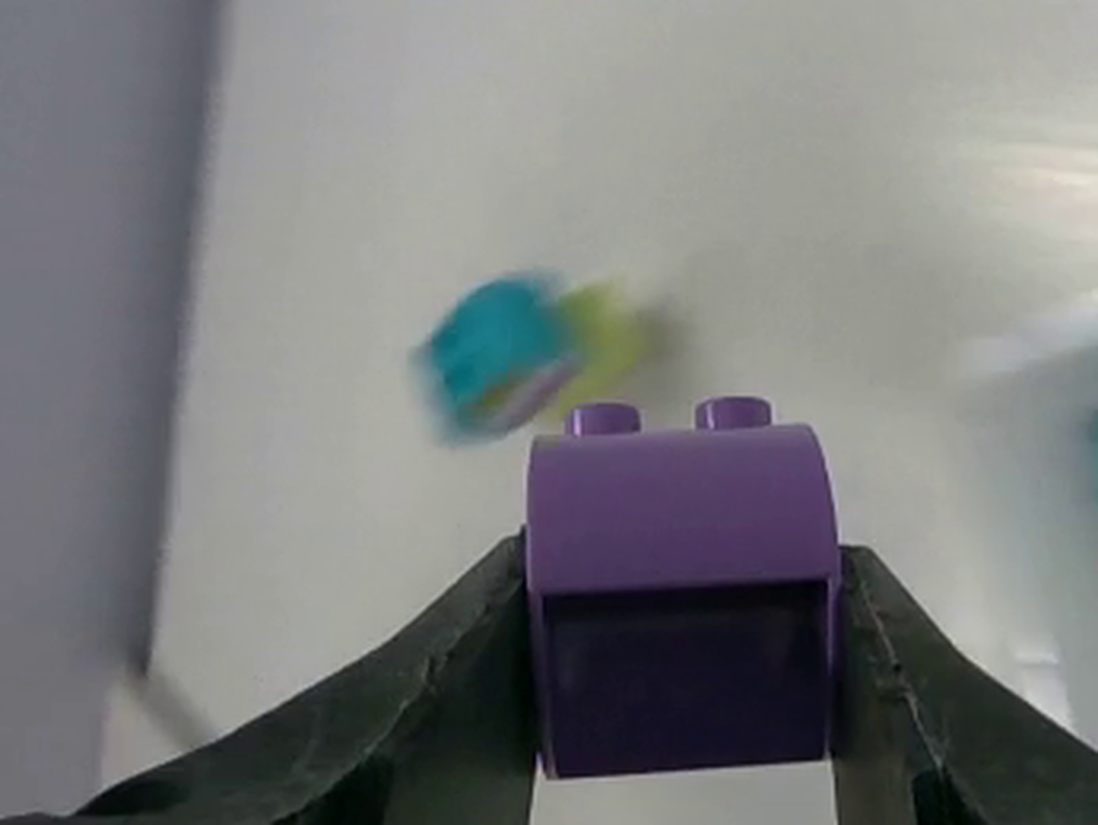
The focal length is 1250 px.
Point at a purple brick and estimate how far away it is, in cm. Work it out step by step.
Location: (680, 588)
Opposite edges: (682, 433), (682, 769)
Size in pixels = 769 - 433 = 336 px
True size ~ 3.7 cm
Distance from the camera = focal length * true size / size in pixels = 1250 * 3.7 / 336 = 13.8 cm
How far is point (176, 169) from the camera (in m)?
0.80
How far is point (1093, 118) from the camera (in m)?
0.35
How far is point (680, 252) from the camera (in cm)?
46.7
